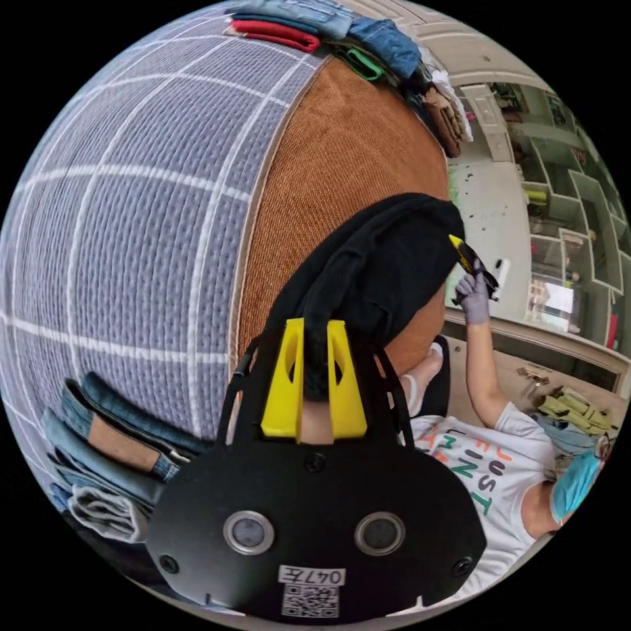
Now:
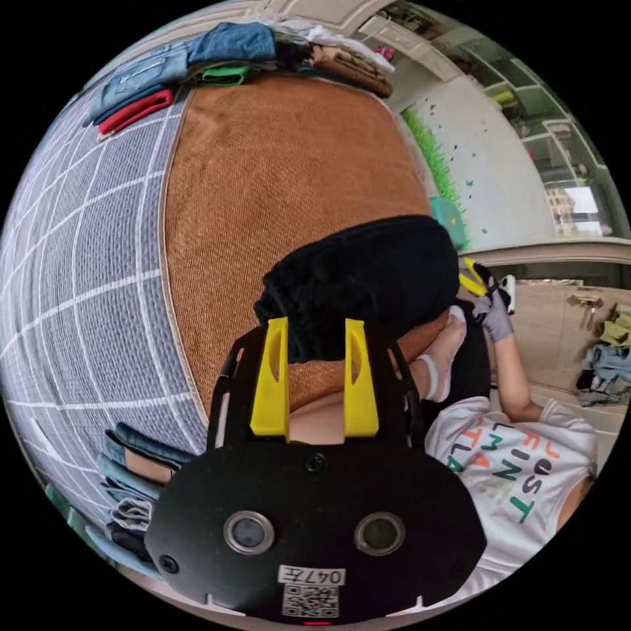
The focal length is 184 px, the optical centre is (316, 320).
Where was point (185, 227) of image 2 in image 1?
[294, 172]
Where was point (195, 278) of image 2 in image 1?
[285, 228]
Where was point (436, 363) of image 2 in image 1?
[416, 383]
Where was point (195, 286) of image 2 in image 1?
[282, 236]
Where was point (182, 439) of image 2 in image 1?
[185, 413]
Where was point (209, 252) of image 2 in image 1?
[308, 211]
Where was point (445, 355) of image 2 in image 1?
[424, 379]
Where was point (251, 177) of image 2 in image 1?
[357, 169]
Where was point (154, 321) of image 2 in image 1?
[216, 250]
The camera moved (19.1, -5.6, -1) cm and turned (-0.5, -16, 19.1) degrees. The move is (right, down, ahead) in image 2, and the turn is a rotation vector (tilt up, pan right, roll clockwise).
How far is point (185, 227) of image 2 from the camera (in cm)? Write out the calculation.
Match in image 1: (294, 172)
Lens distortion: too large to triangulate
Depth by eye: about 25.8 cm
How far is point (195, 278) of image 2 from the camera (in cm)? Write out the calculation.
Match in image 1: (285, 228)
Lens distortion: too large to triangulate
Depth by eye: about 27.3 cm
